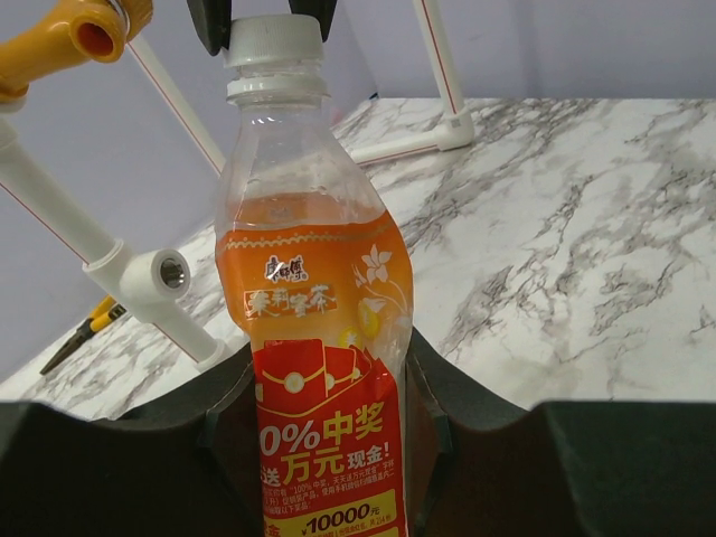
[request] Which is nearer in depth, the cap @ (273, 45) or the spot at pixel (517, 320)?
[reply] The cap @ (273, 45)
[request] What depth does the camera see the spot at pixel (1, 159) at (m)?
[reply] Roughly 0.251 m
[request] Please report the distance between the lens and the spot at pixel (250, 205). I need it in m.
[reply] Roughly 0.108 m
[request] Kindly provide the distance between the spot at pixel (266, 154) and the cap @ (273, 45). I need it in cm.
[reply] Roughly 2.9 cm
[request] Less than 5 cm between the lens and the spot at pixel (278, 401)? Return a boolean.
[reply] False
